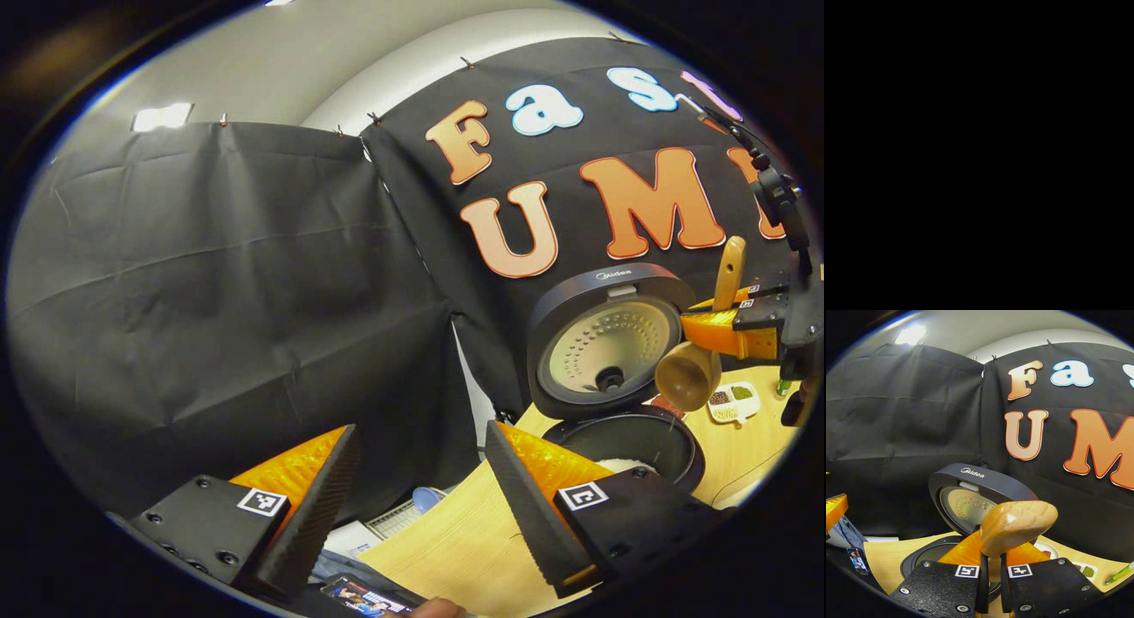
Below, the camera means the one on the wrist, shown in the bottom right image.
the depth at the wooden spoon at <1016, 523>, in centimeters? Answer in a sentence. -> The distance from the camera to the wooden spoon at <1016, 523> is 6.8 centimeters.
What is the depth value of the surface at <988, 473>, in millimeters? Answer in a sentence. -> The distance between the lens and the surface at <988, 473> is 168 millimeters.
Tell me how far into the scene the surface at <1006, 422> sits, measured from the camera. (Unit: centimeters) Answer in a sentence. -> From where the picture was taken, the surface at <1006, 422> is about 80.1 centimeters away.
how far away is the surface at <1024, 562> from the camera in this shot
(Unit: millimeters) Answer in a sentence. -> Measured from the camera, the surface at <1024, 562> is 71 millimeters away.
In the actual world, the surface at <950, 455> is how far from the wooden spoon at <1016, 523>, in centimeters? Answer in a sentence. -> The 3D distance between the surface at <950, 455> and the wooden spoon at <1016, 523> comes to 100.9 centimeters.
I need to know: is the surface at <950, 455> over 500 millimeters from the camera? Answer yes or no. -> yes
